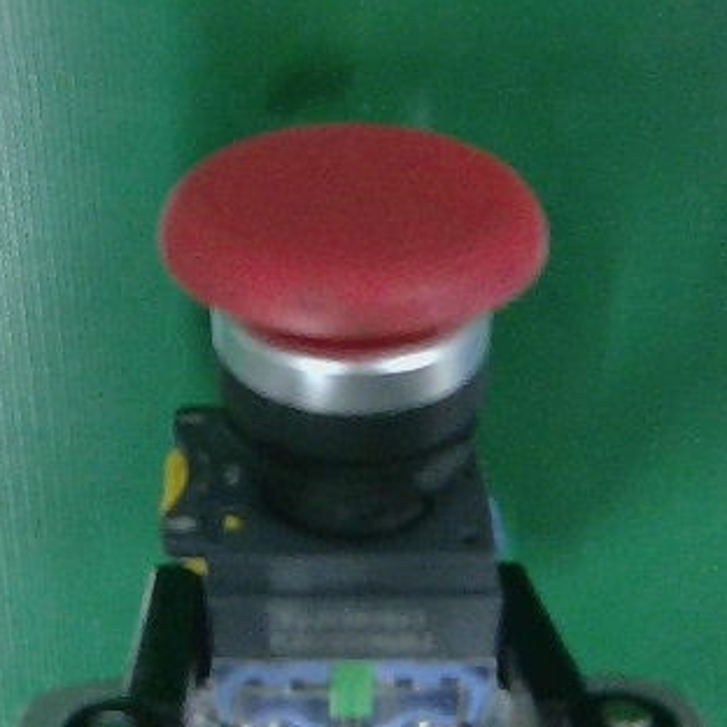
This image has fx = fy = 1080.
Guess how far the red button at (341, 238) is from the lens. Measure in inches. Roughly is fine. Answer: Roughly 5 inches.
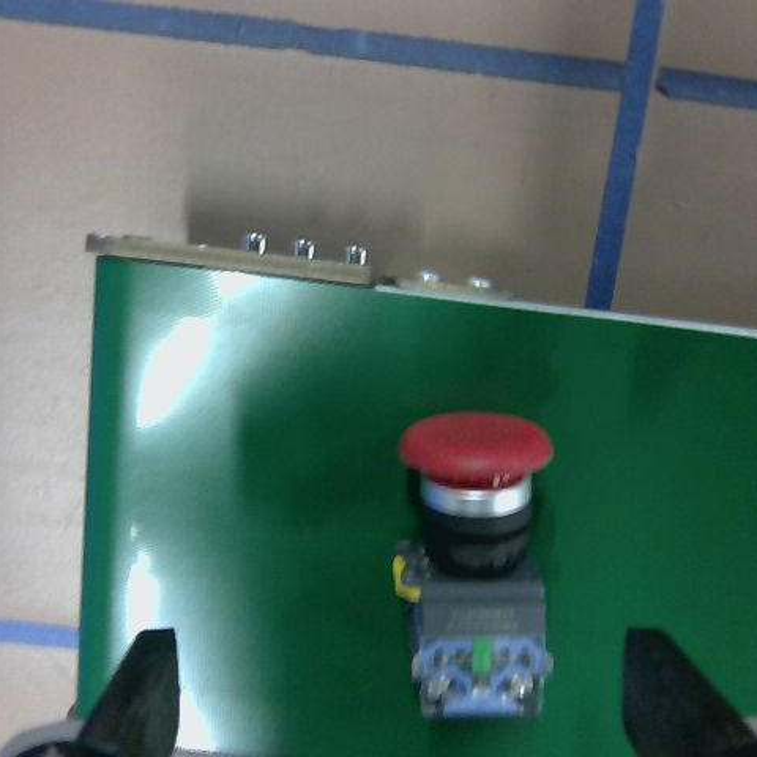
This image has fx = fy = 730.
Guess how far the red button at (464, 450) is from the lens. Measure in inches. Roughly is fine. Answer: Roughly 8 inches.
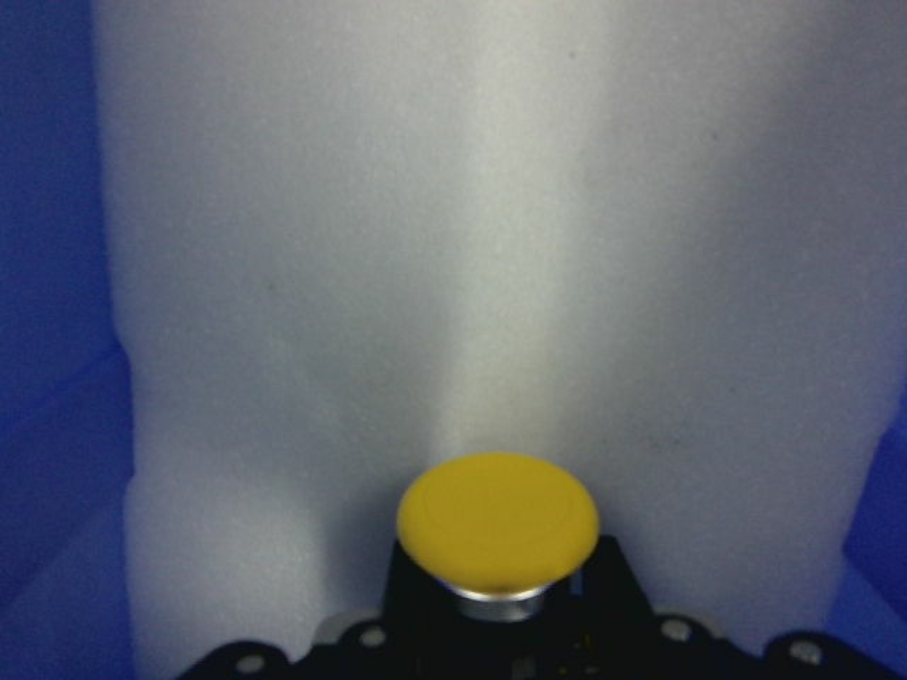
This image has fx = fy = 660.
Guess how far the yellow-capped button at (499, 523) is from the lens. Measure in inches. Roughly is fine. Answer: Roughly 5 inches.
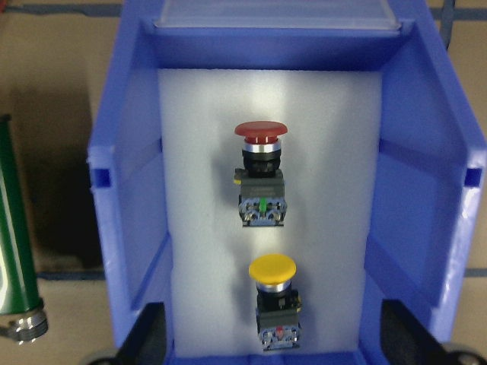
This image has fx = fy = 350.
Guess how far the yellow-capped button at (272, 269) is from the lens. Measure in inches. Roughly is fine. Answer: Roughly 11 inches.
